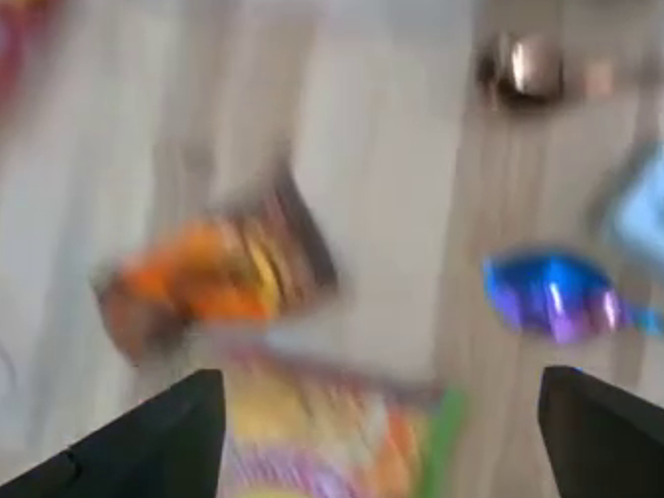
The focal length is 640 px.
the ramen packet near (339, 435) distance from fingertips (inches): 7.8
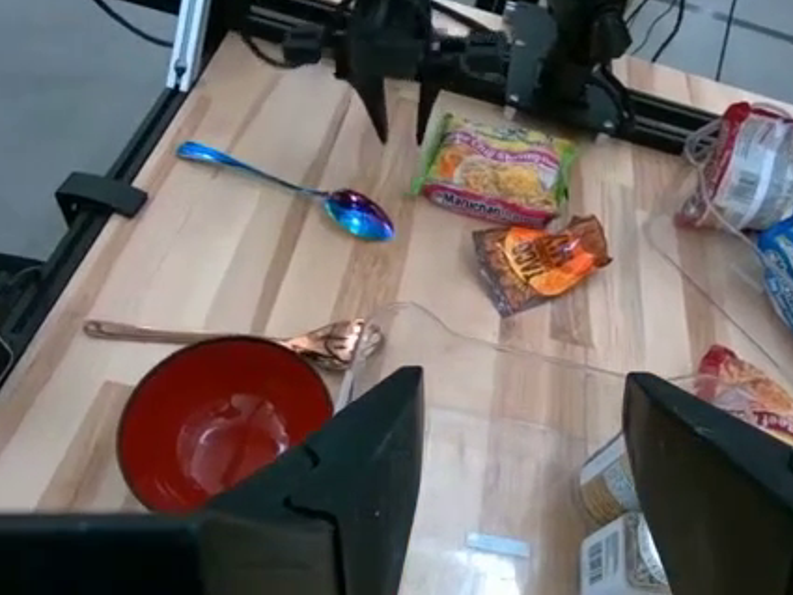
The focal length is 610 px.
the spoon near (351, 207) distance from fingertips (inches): 16.9
